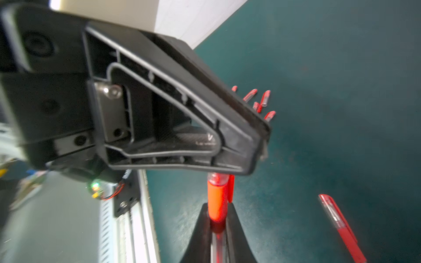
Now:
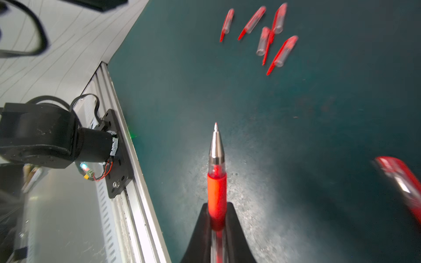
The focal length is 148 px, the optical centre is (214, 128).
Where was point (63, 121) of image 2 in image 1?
moved
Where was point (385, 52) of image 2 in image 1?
[324, 129]
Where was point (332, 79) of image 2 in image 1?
[295, 141]
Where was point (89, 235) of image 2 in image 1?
[81, 255]
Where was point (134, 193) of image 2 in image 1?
[138, 214]
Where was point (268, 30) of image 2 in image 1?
[257, 104]
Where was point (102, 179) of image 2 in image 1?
[110, 199]
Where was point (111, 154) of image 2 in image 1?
[124, 177]
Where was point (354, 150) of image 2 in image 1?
[307, 189]
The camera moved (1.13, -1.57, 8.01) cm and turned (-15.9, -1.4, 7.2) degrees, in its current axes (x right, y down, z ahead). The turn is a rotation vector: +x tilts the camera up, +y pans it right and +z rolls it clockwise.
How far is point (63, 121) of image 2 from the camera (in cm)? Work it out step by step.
In image 1: it moved, so can't triangulate
Depth by eye ~ 22.7 cm
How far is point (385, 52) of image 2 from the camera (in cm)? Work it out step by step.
In image 1: (324, 129)
Lens distortion: small, but non-square pixels can throw off triangulation
Depth by eye ~ 14.4 cm
